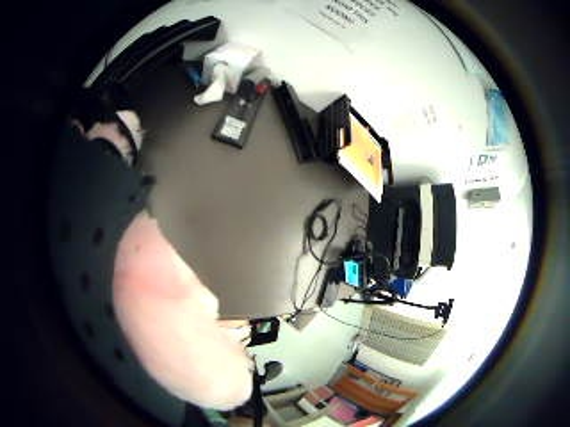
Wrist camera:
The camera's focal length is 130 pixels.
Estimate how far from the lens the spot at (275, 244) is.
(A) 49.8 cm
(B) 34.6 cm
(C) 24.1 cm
(B)
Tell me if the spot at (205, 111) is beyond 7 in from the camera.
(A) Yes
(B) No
(A)
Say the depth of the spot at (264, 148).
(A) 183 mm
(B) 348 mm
(B)
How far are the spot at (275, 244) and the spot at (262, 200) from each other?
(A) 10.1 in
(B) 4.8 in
(B)
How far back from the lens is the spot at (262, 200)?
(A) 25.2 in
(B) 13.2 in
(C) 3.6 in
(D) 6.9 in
(B)
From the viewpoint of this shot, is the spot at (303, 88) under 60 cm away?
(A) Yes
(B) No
(A)
